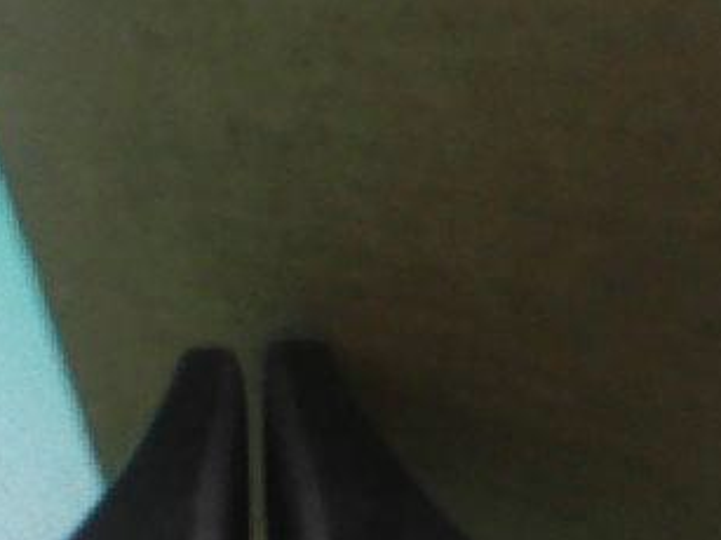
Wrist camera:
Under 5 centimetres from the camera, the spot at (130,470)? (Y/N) N.
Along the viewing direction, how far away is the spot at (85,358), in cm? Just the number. 15
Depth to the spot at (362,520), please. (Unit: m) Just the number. 0.09
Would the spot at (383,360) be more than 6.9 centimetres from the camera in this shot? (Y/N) Y.
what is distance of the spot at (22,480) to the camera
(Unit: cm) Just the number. 55
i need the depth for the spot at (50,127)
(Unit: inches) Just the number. 5
